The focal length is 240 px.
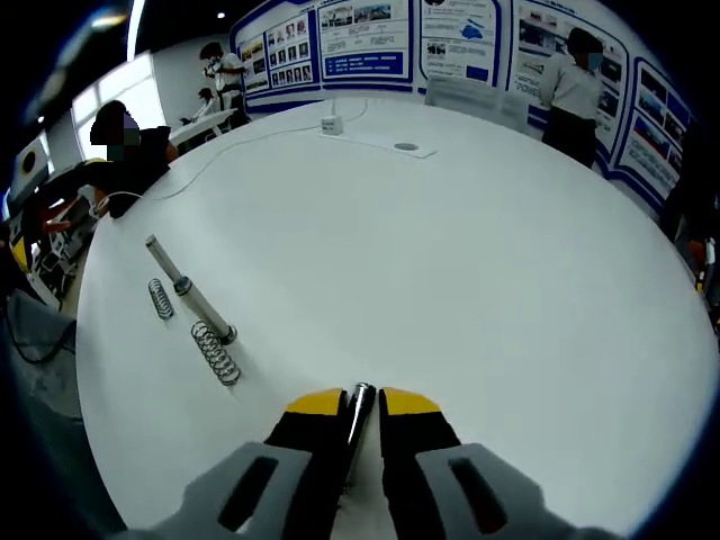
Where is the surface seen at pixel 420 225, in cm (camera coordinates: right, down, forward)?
(5.2, -4.9, 21.2)

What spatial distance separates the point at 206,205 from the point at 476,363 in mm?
357

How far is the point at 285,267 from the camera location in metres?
0.18

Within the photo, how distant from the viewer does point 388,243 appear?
7.76 inches

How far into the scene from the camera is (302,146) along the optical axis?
1.240 ft

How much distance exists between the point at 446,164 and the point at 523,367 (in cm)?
29.5

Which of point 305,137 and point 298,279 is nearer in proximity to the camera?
point 298,279

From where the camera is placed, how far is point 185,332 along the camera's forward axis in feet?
0.47

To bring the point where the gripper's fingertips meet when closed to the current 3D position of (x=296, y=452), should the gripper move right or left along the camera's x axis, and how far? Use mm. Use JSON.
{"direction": "left", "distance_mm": 24}

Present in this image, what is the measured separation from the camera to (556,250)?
19.1cm

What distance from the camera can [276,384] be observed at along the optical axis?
123 mm

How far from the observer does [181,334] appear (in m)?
0.14

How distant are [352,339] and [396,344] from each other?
0.03 meters

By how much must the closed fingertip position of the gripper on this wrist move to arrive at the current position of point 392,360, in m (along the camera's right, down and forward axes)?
(0.012, -0.014, 0.007)

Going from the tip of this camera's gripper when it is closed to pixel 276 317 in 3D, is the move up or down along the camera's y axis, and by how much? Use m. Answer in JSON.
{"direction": "up", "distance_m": 0.035}

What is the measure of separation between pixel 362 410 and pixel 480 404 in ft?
0.23

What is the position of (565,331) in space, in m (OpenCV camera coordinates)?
(0.157, 0.041, 0.133)

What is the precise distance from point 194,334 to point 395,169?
29.5 centimetres

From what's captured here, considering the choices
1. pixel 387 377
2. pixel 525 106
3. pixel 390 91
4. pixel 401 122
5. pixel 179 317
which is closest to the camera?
pixel 387 377

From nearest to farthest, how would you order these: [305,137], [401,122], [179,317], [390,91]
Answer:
[179,317] < [305,137] < [401,122] < [390,91]

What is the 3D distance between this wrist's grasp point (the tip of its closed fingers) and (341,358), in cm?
2.4

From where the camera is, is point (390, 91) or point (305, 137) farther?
point (390, 91)

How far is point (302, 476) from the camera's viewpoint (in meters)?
0.04

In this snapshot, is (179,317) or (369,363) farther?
(179,317)

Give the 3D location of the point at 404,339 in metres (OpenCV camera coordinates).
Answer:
(0.025, 0.037, 0.141)

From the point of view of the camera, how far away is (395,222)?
21.6 cm

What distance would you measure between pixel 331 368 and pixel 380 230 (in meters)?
0.13
